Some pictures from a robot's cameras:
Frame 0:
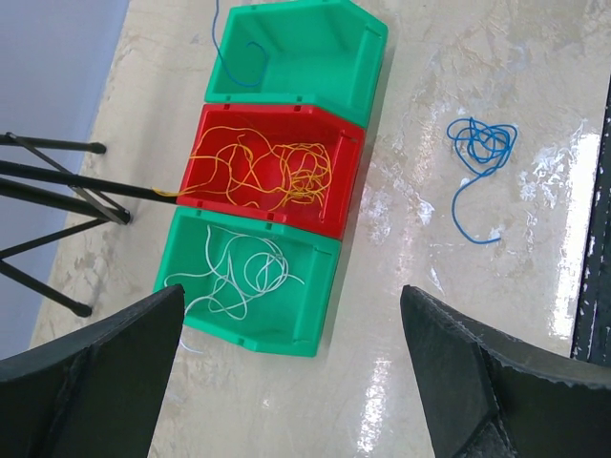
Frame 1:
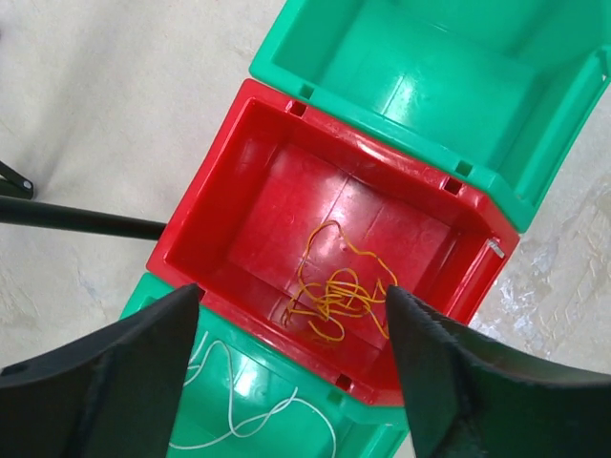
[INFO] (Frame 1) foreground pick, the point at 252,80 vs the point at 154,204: The point at 252,80
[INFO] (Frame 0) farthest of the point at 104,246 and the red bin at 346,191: The point at 104,246
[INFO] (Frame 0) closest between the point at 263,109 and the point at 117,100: The point at 263,109
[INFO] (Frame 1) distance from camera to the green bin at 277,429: 26.7 centimeters
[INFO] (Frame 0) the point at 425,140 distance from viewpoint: 39.4 centimeters
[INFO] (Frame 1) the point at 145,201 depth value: 29.1 centimeters
